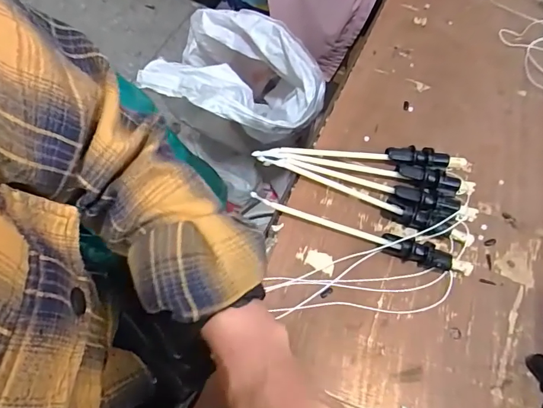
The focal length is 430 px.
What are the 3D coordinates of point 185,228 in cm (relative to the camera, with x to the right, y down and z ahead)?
(-5.5, 1.5, 27.6)

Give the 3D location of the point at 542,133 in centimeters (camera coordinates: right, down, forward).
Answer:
(31.8, -8.2, 50.7)

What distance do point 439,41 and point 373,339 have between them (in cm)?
41.1

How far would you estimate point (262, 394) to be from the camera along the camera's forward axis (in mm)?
249

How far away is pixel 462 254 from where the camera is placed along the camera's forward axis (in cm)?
42.9

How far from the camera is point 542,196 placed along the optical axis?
468 mm

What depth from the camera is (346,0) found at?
2.687ft

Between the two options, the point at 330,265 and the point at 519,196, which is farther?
the point at 519,196

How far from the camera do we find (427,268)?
41.9 centimetres

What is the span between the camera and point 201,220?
0.278 metres

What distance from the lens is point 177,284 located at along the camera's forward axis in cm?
25.9

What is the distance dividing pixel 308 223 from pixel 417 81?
24.5cm

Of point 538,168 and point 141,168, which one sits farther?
point 538,168

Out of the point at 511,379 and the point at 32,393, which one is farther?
the point at 511,379

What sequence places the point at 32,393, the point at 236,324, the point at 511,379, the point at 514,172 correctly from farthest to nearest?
the point at 514,172
the point at 511,379
the point at 236,324
the point at 32,393

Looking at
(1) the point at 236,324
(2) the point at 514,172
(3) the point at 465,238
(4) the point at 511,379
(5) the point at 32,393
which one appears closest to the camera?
(5) the point at 32,393

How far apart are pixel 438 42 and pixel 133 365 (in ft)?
1.747

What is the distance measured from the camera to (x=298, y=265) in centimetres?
41.2

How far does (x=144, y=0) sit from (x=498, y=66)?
4.531ft

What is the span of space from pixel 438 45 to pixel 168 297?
19.70 inches

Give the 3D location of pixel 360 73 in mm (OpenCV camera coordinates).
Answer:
(111, -162, 536)

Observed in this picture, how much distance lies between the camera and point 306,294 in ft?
1.314

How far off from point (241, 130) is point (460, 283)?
21.61 inches
